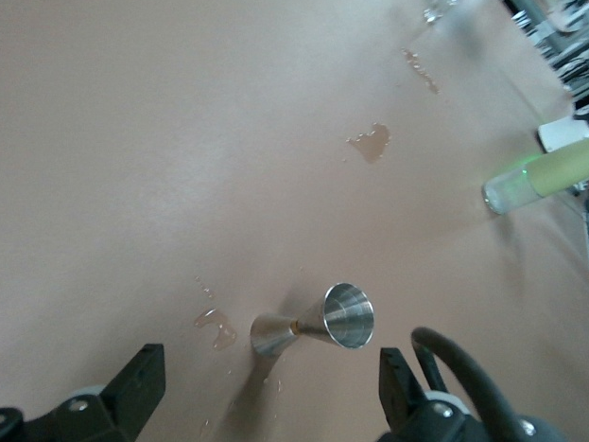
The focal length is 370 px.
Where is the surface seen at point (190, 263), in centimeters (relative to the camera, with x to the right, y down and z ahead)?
(-9.6, 3.9, 34.0)

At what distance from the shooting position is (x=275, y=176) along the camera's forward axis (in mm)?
438

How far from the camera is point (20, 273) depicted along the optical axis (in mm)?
265

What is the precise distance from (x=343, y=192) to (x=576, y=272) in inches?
27.74

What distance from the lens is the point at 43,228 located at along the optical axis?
284 mm

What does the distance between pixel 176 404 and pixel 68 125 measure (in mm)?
258

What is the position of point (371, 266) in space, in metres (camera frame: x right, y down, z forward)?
(0.099, 0.058, 0.471)

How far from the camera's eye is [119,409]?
11.4 cm

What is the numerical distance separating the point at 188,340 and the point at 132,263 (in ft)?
0.27

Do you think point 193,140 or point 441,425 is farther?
point 193,140

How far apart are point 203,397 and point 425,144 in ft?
1.85

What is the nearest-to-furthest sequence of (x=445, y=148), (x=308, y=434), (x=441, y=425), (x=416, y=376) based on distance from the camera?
(x=441, y=425) < (x=308, y=434) < (x=416, y=376) < (x=445, y=148)

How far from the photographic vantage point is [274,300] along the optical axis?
0.37 meters

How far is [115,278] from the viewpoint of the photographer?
0.30 m

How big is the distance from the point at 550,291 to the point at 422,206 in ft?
1.25

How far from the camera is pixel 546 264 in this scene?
771 mm

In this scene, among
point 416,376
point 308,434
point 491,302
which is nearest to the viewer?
point 308,434

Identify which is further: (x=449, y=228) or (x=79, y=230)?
(x=449, y=228)

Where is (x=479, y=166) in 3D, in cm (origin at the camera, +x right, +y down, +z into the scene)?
(39.0, -11.5, 76.7)

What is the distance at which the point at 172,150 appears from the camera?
374mm

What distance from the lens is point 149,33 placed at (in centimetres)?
41.4

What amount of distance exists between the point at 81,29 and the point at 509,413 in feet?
1.49

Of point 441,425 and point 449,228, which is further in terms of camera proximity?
point 449,228
